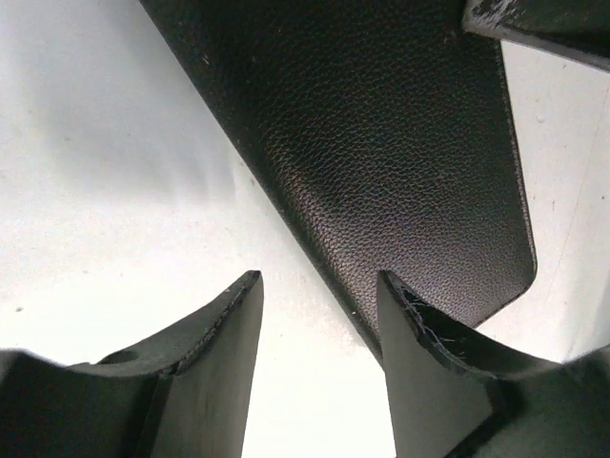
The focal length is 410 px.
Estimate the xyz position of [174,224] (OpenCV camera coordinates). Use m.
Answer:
(-0.049, -0.002, 0.158)

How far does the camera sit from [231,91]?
134 millimetres

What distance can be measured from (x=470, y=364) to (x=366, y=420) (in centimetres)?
22.5

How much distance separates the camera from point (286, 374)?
0.216 m

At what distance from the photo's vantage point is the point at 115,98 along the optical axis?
134 mm

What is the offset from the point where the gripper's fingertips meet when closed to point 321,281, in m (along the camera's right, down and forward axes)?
(0.003, 0.007, 0.054)

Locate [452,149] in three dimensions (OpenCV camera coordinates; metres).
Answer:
(0.065, -0.035, 0.179)

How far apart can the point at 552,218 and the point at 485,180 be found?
0.392 ft

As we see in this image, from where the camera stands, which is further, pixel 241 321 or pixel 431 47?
pixel 431 47

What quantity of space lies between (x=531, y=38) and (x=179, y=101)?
124 millimetres

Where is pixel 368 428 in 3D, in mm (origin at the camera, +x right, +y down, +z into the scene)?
(42, 133, 270)

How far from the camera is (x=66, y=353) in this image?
0.518 feet

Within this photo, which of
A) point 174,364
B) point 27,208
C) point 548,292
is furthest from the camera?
point 548,292

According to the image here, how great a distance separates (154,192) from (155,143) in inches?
0.69

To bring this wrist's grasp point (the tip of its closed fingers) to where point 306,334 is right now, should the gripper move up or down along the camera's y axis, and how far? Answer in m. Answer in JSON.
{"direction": "down", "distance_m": 0.035}

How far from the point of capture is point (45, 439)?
40 millimetres

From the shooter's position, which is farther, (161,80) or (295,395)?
(295,395)

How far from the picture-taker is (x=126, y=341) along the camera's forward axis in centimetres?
16.7

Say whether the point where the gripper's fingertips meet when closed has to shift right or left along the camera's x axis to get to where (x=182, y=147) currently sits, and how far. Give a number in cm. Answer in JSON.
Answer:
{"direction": "left", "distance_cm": 4.9}

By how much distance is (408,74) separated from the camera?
0.502 feet

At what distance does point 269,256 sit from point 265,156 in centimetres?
5.2

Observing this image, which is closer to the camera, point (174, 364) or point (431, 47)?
point (174, 364)

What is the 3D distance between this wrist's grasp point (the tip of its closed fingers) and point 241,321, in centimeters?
4.6

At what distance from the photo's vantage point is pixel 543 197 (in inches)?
10.38

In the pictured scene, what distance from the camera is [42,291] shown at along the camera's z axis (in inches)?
5.74

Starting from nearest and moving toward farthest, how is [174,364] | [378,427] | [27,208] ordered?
1. [174,364]
2. [27,208]
3. [378,427]

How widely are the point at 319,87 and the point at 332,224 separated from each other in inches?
2.13
